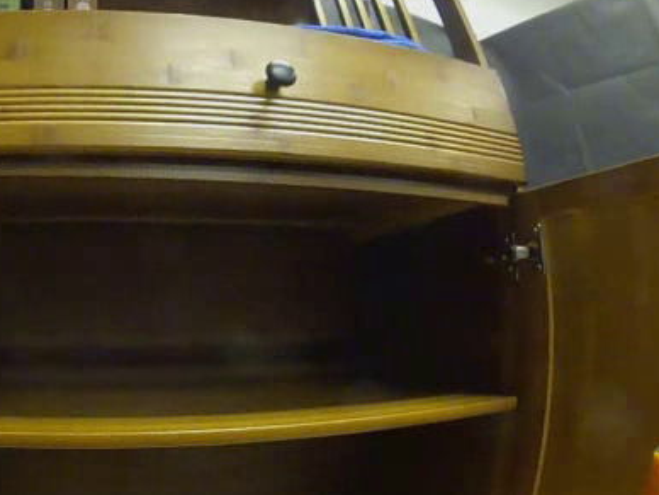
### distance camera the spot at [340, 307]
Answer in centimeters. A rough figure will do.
85 cm

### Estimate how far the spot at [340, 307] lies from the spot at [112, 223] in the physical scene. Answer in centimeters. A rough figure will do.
38 cm

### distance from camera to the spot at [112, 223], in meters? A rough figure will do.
0.70 m

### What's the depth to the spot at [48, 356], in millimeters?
626 mm

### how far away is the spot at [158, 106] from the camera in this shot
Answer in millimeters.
405 mm

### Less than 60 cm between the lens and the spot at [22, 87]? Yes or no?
yes

